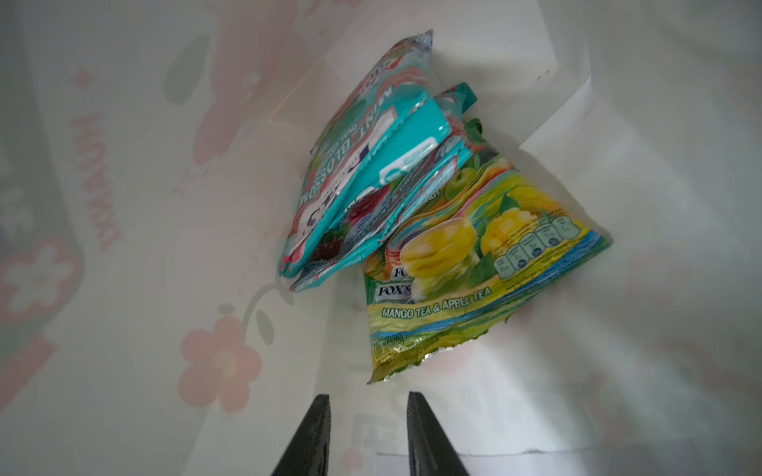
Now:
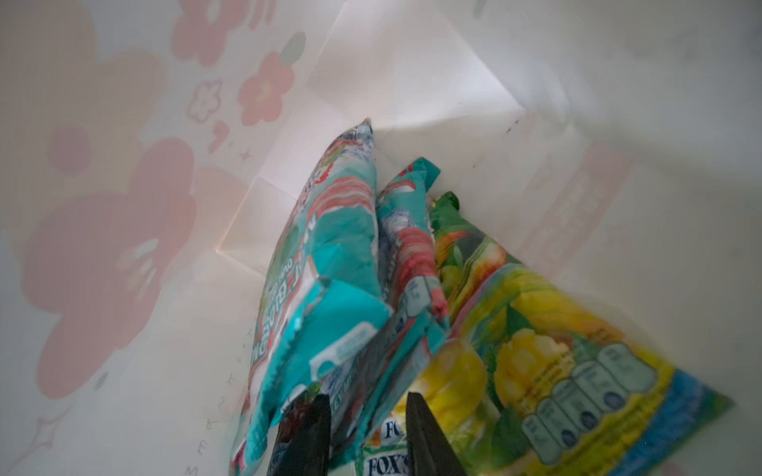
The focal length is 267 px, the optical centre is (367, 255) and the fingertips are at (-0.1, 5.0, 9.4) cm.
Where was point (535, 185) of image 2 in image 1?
[544, 127]
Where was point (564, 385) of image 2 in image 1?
[528, 236]
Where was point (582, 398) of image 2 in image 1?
[537, 241]
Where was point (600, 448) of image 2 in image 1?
[538, 265]
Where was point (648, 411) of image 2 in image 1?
[569, 246]
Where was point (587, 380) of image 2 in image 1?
[543, 232]
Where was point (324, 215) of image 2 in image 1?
[401, 86]
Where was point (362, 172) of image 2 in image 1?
[425, 69]
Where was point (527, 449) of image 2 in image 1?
[493, 274]
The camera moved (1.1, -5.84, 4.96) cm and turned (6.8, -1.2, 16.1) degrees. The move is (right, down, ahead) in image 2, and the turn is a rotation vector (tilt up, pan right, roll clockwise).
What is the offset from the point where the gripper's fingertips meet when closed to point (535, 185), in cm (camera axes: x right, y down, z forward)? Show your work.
In image 1: (544, 127)
Lens distortion: small
Without the rotation = (544, 127) rotated by (-6.8, 1.2, -16.1) degrees = (505, 121)
Shift in y = 121 − 185 = -64 px
Pixels from centre = 121 − 255 = -134 px
Depth = (focal length × move down − pixels from centre × move ahead) / shift = (267 × (-5.84) − (-134) × 4.96) / (-64) = (-1559.28 − (-664.64)) / (-64) = -894.64 / (-64) = 14.0 cm
Right of the camera ≈ 8.8 cm
Down from the camera ≈ -3.5 cm
From the fingertips = (right, down, depth) − fingertips = (8.8, -3.5, 14.0) − (-0.1, 5.0, 9.4) = (8.9, -8.5, 4.6) cm
Between the fingers? no
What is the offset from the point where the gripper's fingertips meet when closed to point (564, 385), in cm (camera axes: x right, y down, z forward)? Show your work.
In image 1: (528, 236)
Lens distortion: small
Without the rotation = (528, 236) rotated by (-6.8, 1.2, -16.1) degrees = (527, 223)
Shift in y = 223 − 385 = -162 px
Pixels from centre = 223 − 255 = -32 px
Depth = (focal length × move down − pixels from centre × move ahead) / shift = (267 × (-5.84) − (-32) × 4.96) / (-162) = (-1559.28 − (-158.72)) / (-162) = -1400.56 / (-162) = 8.6 cm
Right of the camera ≈ 6.4 cm
Down from the camera ≈ 3.9 cm
From the fingertips = (right, down, depth) − fingertips = (6.4, 3.9, 8.6) − (-0.1, 5.0, 9.4) = (6.5, -1.1, -0.8) cm
Between the fingers? no
